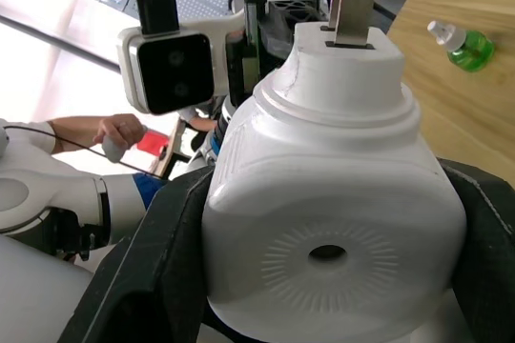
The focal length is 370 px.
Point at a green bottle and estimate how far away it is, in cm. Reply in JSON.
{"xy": [471, 49], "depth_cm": 42.8}
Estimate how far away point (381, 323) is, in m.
0.089
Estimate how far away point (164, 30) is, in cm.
19.9
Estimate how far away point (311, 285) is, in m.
0.084
